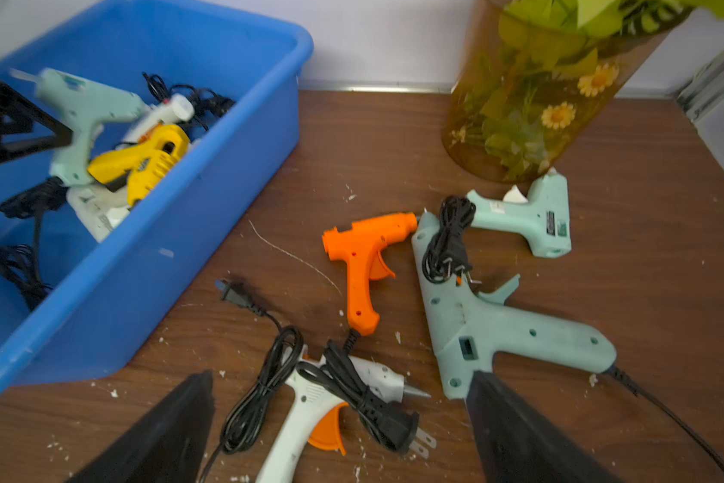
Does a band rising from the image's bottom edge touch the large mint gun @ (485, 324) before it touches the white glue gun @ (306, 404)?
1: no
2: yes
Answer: 1
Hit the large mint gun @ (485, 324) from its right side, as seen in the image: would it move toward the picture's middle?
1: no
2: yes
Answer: 2
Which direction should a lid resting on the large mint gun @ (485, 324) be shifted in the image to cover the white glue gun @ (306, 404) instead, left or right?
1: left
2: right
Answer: 1
